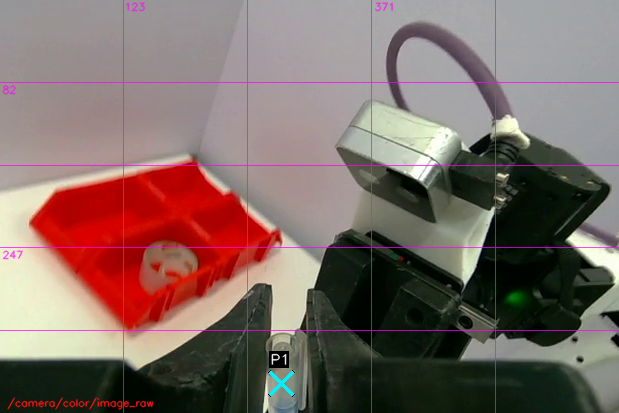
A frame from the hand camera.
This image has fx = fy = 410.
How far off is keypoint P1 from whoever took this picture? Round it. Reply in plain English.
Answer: Relative to the camera, keypoint P1 sits at a depth of 5 inches.
